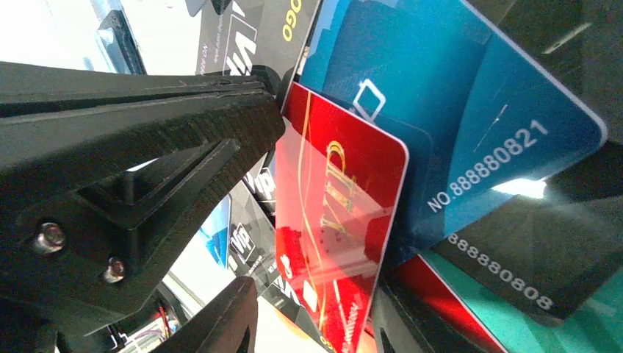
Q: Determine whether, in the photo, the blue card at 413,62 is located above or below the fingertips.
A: Above.
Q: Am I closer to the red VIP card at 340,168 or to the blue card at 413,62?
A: The red VIP card.
